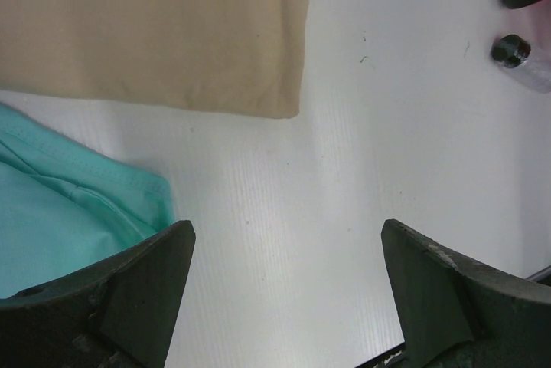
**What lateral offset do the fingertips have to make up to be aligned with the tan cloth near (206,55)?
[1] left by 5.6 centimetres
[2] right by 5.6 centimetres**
[1] left by 5.6 centimetres

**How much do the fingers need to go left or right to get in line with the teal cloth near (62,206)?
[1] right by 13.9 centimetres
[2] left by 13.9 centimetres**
[2] left by 13.9 centimetres

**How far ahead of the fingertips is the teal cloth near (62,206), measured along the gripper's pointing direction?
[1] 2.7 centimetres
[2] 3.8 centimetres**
[2] 3.8 centimetres

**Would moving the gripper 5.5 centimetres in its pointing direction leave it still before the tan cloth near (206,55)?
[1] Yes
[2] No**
[1] Yes

